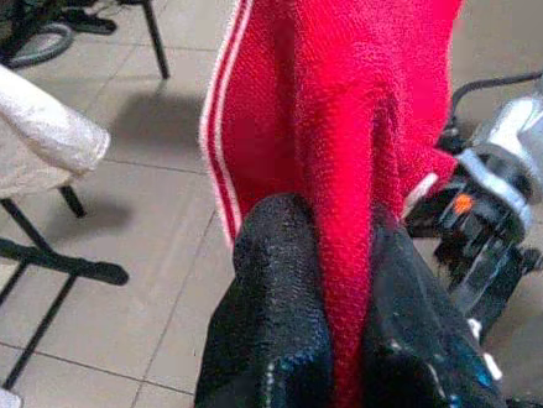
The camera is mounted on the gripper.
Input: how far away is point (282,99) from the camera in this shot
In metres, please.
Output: 0.105
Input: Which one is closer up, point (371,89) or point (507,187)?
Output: point (371,89)
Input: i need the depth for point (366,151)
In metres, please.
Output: 0.073
